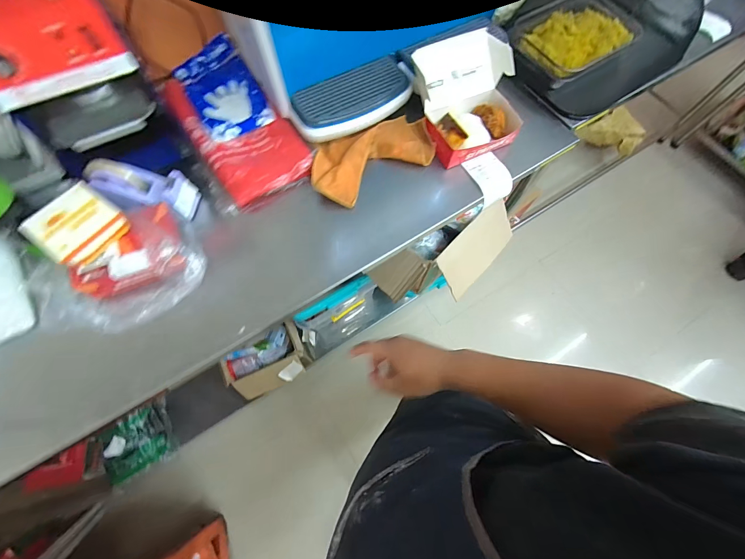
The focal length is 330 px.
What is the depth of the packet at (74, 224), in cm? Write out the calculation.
Opposite edges: (45, 255), (105, 198)
True size ≈ 13.7 cm
Size in pixels = sqrt((105 - 45)^2 + (255 - 198)^2) = 83 px
Depth = focal length * true size / size in pixels = 330 * 13.7 / 83 = 54.5 cm
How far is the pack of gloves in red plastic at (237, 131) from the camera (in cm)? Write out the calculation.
Opposite edges: (188, 58), (284, 189)
True size ≈ 34.7 cm
Size in pixels = sqrt((284 - 188)^2 + (189 - 58)^2) = 162 px
Depth = focal length * true size / size in pixels = 330 * 34.7 / 162 = 70.7 cm
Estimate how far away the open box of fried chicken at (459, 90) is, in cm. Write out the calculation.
Opposite edges: (456, 35), (485, 153)
True size ≈ 25.9 cm
Size in pixels = sqrt((485 - 456)^2 + (153 - 35)^2) = 122 px
Depth = focal length * true size / size in pixels = 330 * 25.9 / 122 = 70.1 cm
